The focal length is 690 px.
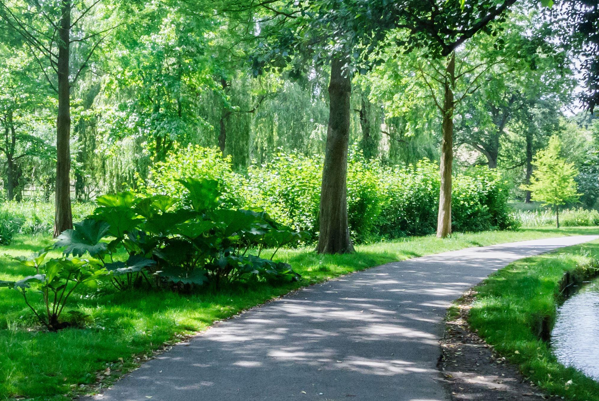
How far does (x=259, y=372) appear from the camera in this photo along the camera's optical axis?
625 centimetres

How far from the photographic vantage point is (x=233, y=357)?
22.2 ft

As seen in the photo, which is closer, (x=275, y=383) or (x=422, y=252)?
(x=275, y=383)

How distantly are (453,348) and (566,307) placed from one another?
613 centimetres

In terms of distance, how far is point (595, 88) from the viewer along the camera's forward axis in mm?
7672

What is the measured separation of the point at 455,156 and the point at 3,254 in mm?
52976

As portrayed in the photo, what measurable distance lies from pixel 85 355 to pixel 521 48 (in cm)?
890

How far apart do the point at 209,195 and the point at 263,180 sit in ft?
28.3

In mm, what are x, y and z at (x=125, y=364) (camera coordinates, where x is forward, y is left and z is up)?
(6421, 1655, -1550)

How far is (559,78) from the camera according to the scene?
20690 millimetres

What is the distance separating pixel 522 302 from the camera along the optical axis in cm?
1044

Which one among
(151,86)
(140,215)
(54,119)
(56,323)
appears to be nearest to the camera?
(56,323)

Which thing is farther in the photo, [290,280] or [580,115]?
[580,115]

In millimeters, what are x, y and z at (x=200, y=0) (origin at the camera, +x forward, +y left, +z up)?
(12906, 1914, 3834)

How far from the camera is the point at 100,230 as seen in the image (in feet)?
27.9

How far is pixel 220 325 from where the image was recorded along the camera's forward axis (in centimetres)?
824

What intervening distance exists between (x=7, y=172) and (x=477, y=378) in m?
38.3

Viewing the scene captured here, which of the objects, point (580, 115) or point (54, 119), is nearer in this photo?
point (54, 119)

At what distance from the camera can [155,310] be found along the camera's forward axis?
340 inches

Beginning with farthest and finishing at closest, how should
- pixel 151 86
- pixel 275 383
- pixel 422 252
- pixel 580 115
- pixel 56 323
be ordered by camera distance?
pixel 580 115 > pixel 151 86 > pixel 422 252 > pixel 56 323 > pixel 275 383

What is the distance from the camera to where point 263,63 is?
380 inches

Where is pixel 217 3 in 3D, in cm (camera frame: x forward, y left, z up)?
(1288, 157, 376)

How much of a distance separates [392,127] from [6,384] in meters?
24.7
